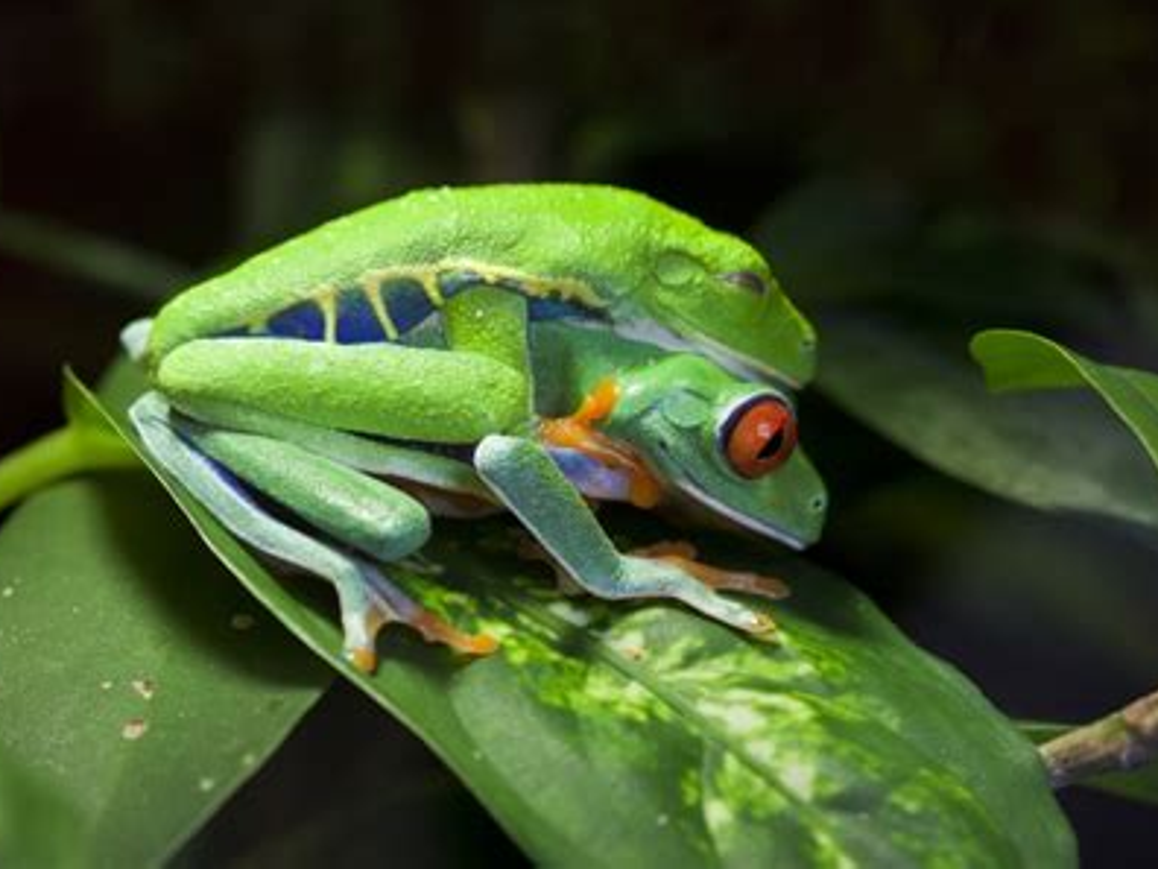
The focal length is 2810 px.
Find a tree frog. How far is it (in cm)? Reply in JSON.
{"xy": [507, 469], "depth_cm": 22.6}
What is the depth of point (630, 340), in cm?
24.1
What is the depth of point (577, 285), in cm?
23.8
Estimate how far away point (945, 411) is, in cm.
27.2
